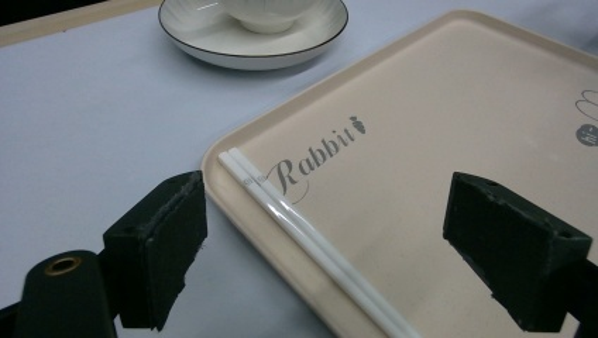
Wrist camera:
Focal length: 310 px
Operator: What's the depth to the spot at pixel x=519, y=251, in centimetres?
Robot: roughly 7.1 centimetres
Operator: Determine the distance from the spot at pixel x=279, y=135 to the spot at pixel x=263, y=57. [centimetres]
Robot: roughly 6.8 centimetres
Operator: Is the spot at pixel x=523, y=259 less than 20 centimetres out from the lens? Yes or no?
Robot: yes
